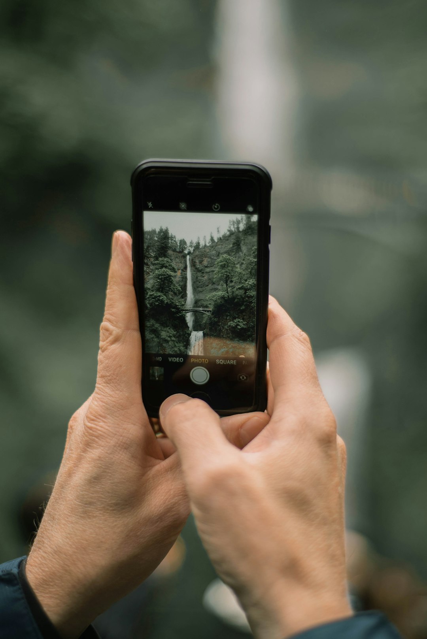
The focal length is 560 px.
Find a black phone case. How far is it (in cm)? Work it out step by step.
Pixel: (263, 251)
Endpoints: (186, 161), (253, 410)
Apparent size = √((253 − 186)² + (410 − 161)²) = 258 px
Real size ≈ 14.2 cm
Depth = focal length × real size / apparent size = 560 × 14.2 / 258 = 30.8 cm
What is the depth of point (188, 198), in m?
0.31
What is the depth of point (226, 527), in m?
0.22
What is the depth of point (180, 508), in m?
0.29
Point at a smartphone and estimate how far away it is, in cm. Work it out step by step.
Pixel: (202, 280)
Endpoints: (196, 161), (217, 413)
Apparent size = √((217 − 196)² + (413 − 161)²) = 253 px
Real size ≈ 14.1 cm
Depth = focal length × real size / apparent size = 560 × 14.1 / 253 = 31.2 cm
